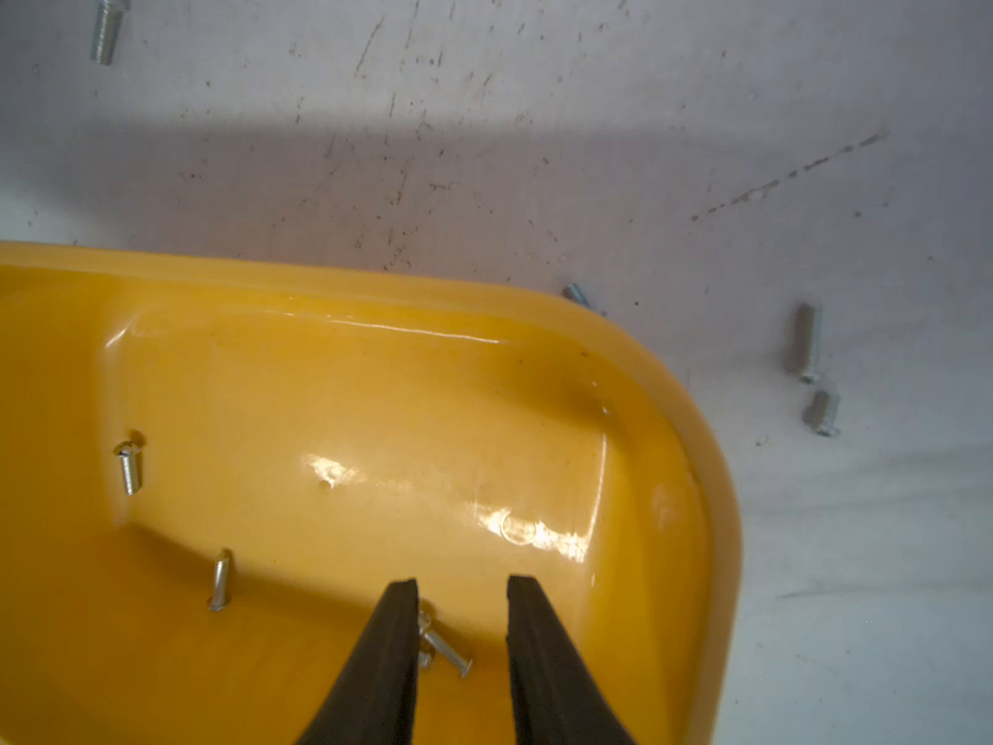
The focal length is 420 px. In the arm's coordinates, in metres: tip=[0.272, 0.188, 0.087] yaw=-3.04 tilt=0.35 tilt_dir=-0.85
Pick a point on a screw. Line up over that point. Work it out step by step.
Screw: at (128, 451)
Where the gripper would land: (497, 475)
Gap right in the image ≈ -0.168 m
Gap up in the image ≈ -0.004 m
Image right, in the arm's axes = (cos(yaw), sin(yaw)) = (cos(-3.04), sin(-3.04)) = (-0.995, -0.101)
Image up, in the arm's axes = (-sin(yaw), cos(yaw)) = (0.101, -0.995)
Move = gap right × image right + gap up × image up = -0.168 × (-0.995, -0.101) + (-0.004) × (0.101, -0.995) = (0.167, 0.021) m
Goal = tip + move = (0.272, 0.188) + (0.167, 0.021) = (0.439, 0.209) m
Length of the move = √(0.167² + 0.021²) = 0.168 m
Lined up already (within 0.02 m)? 0.168 ≥ 0.02, so no
